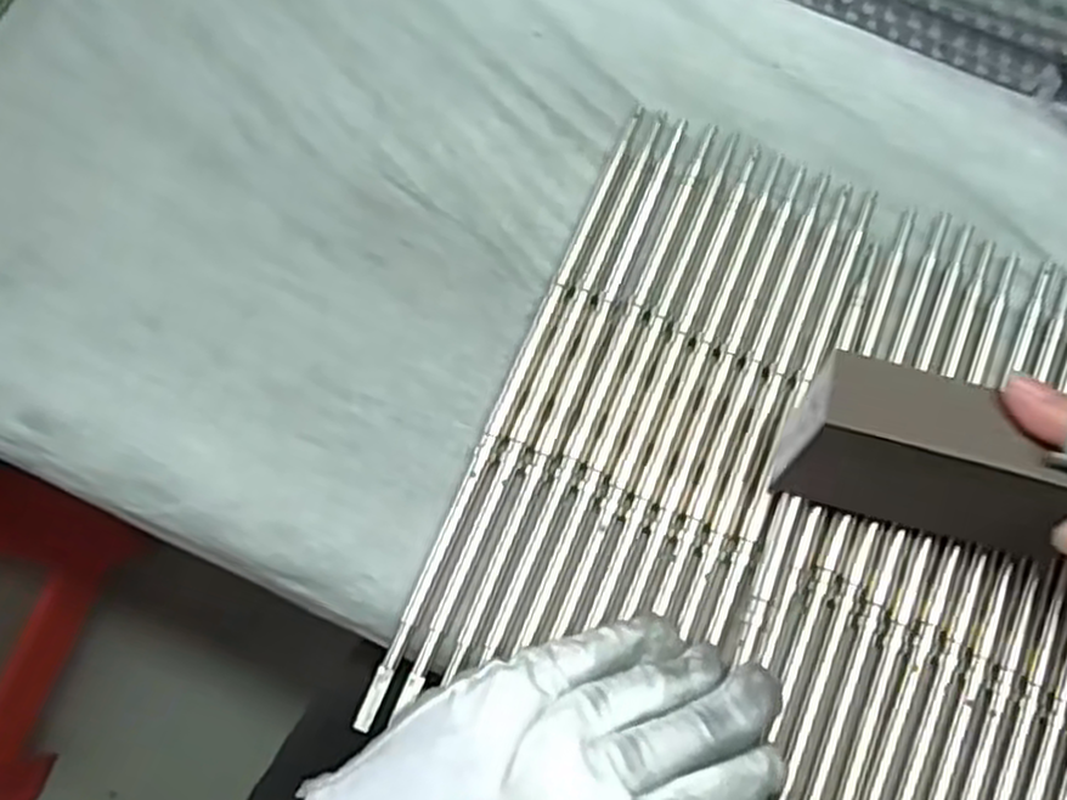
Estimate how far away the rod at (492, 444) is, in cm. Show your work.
Opposite edges: (641, 118), (366, 731)
True size ≈ 25.5 cm
Apparent size = √((641 − 366)² + (731 − 118)²) = 672 px
Focal length ≈ 910 px
Depth = focal length × true size ÷ apparent size = 910 × 25.5 ÷ 672 = 34.5 cm
